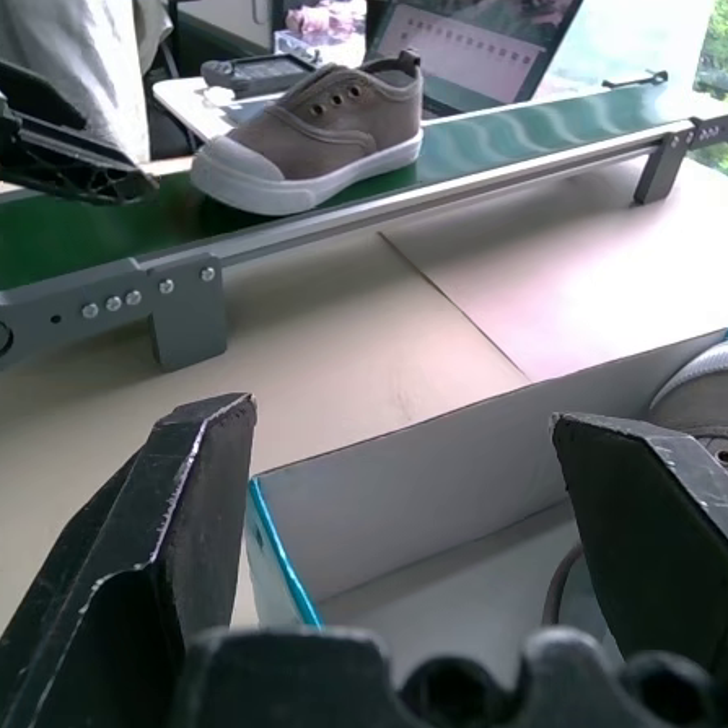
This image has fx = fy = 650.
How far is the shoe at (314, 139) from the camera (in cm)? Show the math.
True size ≈ 6.3 cm
Edge pixels: (291, 88), (338, 191)
Size in the image = √((338 - 291)² + (191 - 88)²) = 113 px
Distance from the camera = focal length · true size / size in the image = 650 · 6.3 / 113 = 36.2 cm
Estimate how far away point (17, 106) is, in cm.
27.8
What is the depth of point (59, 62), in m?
0.739
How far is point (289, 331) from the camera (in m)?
0.400
